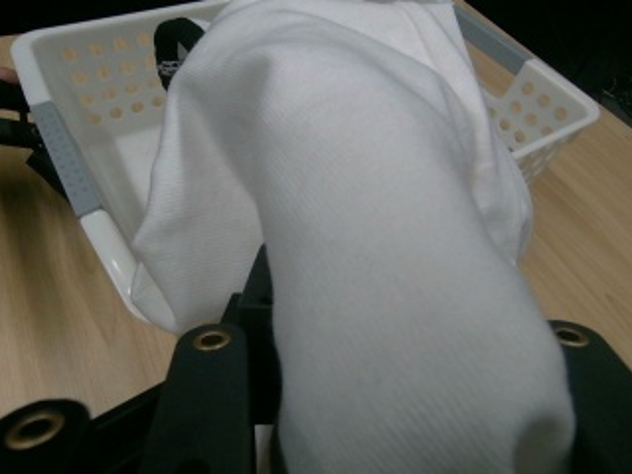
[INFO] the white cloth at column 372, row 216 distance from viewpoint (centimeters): 6.5
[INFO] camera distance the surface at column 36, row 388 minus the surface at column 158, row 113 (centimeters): -10.7
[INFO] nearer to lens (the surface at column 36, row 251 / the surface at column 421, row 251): surface at column 421, row 251
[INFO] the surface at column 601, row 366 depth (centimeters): 7.0
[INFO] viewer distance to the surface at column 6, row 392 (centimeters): 21.3
